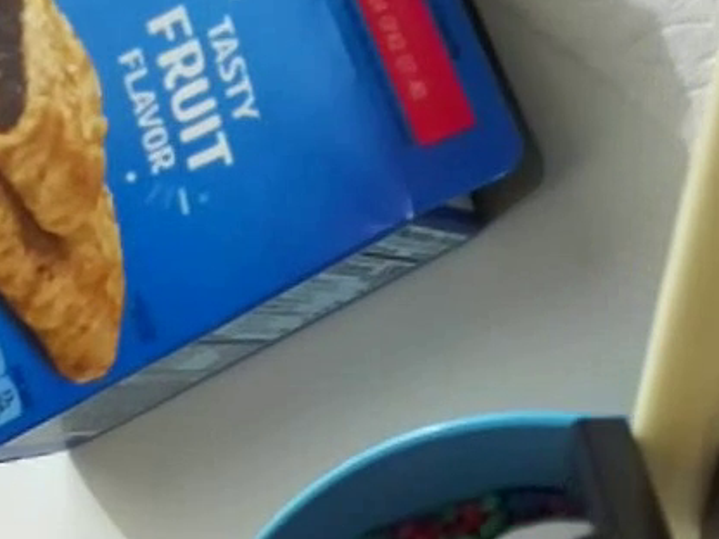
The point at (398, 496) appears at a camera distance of 259 mm.
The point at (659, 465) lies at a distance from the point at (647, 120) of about 147 mm.
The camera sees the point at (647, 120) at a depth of 289 mm.
